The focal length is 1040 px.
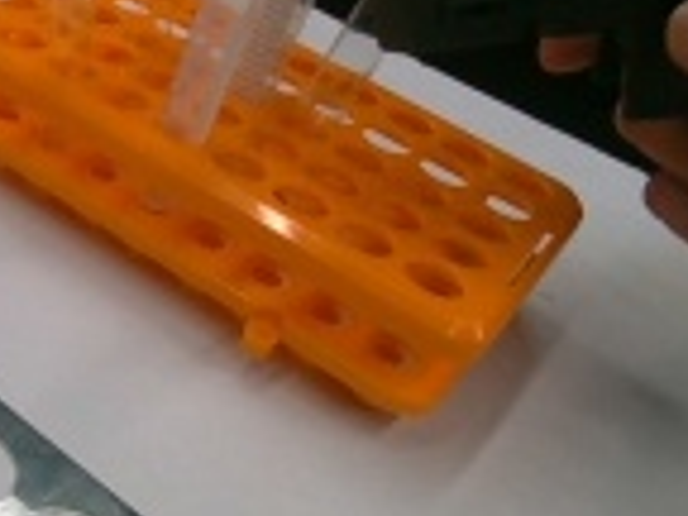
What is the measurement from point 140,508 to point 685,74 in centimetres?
18.9

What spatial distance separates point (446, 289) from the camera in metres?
0.32

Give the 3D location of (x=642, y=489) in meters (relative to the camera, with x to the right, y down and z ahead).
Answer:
(0.089, 0.072, 0.349)

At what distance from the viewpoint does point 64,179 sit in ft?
1.09

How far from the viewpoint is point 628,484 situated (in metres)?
0.35

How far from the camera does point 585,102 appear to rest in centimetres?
115.6

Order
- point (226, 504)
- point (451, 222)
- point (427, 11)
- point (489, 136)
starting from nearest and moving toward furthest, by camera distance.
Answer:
point (226, 504) < point (427, 11) < point (451, 222) < point (489, 136)

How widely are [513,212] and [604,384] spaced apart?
7.1 centimetres

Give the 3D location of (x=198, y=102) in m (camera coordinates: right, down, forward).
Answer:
(-0.044, -0.047, 0.310)

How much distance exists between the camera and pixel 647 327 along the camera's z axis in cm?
43.3

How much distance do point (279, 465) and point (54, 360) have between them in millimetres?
71

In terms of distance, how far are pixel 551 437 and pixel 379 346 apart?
0.235ft

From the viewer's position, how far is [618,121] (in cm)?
34.5

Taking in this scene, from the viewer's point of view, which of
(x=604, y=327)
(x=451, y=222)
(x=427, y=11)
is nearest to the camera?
(x=427, y=11)

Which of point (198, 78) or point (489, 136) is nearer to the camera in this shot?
point (198, 78)

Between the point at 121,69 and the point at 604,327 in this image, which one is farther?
the point at 604,327

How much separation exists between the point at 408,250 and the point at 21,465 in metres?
0.17

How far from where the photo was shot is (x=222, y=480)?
0.28 m

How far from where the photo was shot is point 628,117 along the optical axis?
32.5 centimetres

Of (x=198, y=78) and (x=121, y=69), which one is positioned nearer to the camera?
(x=198, y=78)

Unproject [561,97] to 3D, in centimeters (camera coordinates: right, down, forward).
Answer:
(21.8, -16.7, 116.6)

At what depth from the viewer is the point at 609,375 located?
1.302 feet

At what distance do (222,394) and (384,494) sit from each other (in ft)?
0.18
